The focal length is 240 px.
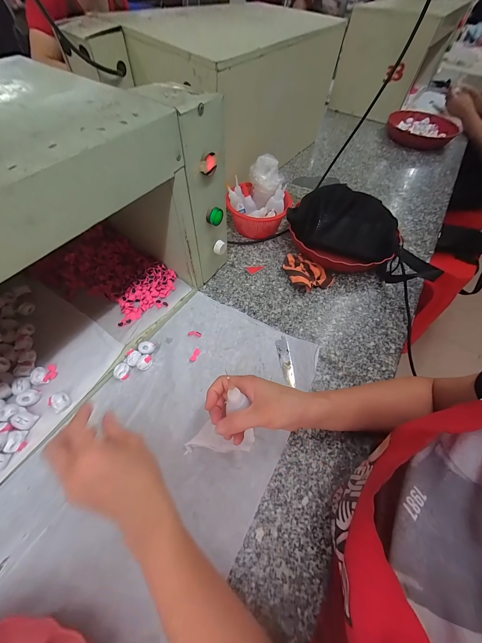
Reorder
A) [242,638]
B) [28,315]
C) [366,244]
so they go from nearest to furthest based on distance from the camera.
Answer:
[242,638], [28,315], [366,244]

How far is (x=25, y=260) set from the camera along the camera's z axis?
204 millimetres

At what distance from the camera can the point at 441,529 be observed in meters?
0.17

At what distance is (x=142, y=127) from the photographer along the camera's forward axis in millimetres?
237

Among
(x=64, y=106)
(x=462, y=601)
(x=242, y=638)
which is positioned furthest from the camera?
(x=64, y=106)

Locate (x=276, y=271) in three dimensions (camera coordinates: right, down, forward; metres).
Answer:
(0.080, -0.112, 0.533)

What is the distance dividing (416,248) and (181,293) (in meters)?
0.58

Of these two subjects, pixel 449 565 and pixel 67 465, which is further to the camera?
pixel 67 465

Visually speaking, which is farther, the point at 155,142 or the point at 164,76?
the point at 164,76

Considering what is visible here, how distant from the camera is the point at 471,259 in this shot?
3.184 ft

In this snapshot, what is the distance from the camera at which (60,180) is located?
20.2 centimetres

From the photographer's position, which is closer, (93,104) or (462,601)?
(462,601)

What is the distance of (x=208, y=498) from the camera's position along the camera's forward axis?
312mm

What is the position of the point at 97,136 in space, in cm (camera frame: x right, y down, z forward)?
(-12.9, -16.6, 21.5)

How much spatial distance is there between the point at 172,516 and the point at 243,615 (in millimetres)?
112

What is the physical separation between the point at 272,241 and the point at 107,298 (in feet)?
1.27

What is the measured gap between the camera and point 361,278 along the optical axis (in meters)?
0.53

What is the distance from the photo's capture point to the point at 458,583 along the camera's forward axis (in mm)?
148

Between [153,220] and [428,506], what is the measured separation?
517mm

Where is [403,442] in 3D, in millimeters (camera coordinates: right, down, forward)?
(133, 99, 196)

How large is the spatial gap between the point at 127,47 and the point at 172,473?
72.7 cm

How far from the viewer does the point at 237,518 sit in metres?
0.30

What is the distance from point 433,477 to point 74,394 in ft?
1.46
